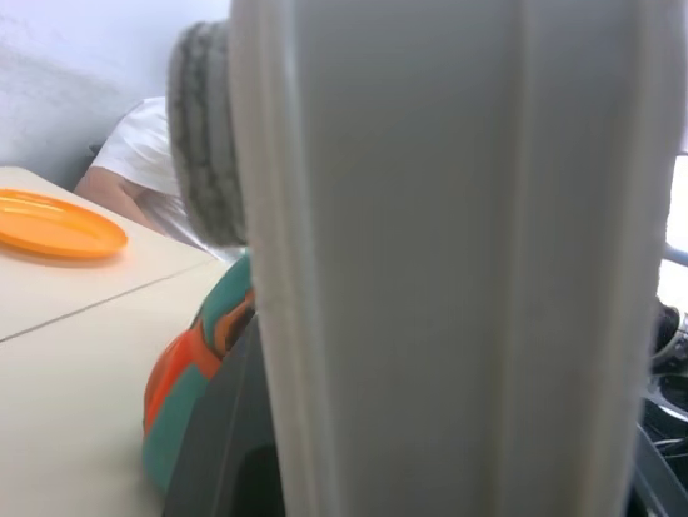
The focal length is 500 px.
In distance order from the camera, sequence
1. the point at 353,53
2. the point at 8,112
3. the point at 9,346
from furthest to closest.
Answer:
the point at 8,112 > the point at 9,346 > the point at 353,53

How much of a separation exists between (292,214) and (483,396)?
3.3 centimetres

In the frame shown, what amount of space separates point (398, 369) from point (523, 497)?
2.6cm

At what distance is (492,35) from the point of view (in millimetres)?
51

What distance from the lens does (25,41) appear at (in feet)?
2.367

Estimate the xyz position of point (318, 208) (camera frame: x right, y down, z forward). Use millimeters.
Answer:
(-3, -5, 54)

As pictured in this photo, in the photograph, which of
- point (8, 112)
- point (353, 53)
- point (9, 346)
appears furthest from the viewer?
point (8, 112)

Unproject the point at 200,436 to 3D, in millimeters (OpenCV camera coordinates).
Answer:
(-20, 24, 67)

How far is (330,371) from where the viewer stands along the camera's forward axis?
6.0 centimetres

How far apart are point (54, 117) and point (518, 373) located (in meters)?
0.989

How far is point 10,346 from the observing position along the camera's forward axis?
0.344 m

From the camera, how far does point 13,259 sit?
0.448 meters

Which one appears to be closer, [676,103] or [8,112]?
[676,103]

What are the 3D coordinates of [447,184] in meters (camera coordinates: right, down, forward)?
(0.011, -0.008, 0.055)

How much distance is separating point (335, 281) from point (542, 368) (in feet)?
0.091

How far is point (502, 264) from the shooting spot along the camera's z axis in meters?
0.058

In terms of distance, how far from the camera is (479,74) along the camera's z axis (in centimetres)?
5.2

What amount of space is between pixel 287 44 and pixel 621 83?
0.115 feet

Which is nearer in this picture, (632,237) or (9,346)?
(632,237)

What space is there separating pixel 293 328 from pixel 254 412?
0.059 ft

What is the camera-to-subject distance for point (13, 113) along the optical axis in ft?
2.506

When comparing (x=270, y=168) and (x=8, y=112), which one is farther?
(x=8, y=112)

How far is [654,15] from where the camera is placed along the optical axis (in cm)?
5.1
